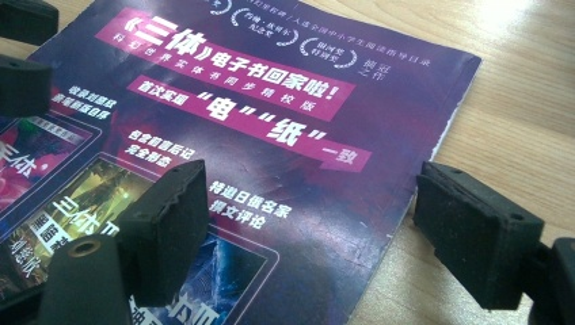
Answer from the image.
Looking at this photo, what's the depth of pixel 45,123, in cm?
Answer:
13.1 cm
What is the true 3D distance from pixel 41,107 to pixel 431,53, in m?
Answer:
0.174 m
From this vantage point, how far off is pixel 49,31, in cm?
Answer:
16.4 cm
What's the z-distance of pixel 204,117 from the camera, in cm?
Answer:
12.6 cm
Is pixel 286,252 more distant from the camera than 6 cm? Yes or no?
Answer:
yes
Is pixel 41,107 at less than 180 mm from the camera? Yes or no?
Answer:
yes
